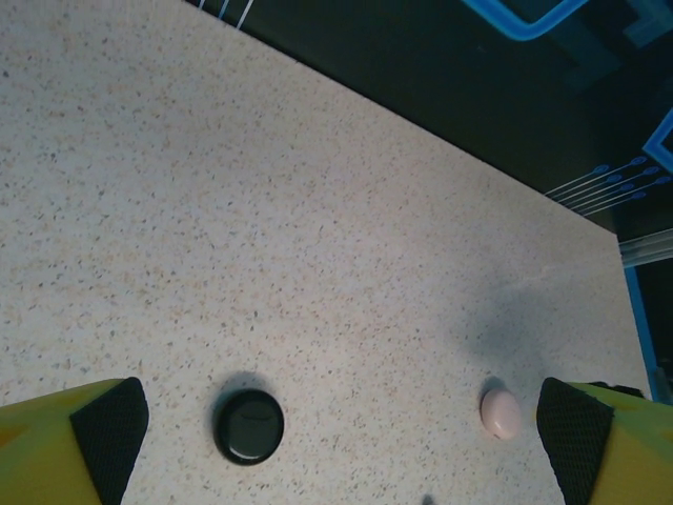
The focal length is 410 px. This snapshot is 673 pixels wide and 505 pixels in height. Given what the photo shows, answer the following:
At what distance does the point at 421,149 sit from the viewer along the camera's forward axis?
1.621ft

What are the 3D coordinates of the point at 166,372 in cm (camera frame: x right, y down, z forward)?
(-11.3, 8.1, 27.1)

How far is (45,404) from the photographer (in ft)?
0.253

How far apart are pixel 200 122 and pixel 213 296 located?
0.482ft

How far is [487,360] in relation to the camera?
449 millimetres

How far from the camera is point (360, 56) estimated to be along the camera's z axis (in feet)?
1.380

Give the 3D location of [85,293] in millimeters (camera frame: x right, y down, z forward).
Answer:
(-160, 26, 258)

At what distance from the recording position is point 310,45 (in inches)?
16.20

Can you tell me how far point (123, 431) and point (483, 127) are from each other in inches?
20.35

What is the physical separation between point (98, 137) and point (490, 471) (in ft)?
1.501

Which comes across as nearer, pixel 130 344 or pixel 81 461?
pixel 81 461

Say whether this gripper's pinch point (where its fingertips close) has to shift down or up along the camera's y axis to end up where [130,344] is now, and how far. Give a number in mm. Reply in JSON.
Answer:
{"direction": "down", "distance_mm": 26}

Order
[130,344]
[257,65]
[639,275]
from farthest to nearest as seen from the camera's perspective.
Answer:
1. [639,275]
2. [257,65]
3. [130,344]

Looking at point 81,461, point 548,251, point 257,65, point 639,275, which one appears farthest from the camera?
point 639,275

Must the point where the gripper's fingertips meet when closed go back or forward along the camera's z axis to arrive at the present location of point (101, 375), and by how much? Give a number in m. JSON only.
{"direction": "forward", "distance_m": 0.157}

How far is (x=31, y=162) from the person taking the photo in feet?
0.862

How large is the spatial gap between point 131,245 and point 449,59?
1.147 ft

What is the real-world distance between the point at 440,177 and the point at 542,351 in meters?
0.254

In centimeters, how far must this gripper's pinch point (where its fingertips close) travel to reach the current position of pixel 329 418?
25.3

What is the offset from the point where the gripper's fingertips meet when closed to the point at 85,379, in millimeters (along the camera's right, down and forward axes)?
(-153, 43, 153)

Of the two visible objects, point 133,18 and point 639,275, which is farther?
point 639,275

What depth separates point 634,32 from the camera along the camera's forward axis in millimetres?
379

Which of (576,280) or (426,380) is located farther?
(576,280)

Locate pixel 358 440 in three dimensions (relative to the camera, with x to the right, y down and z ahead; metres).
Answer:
(0.018, 0.154, 0.334)

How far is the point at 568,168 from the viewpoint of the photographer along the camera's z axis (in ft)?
1.884

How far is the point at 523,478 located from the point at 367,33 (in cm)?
48.1

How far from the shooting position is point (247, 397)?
277 millimetres
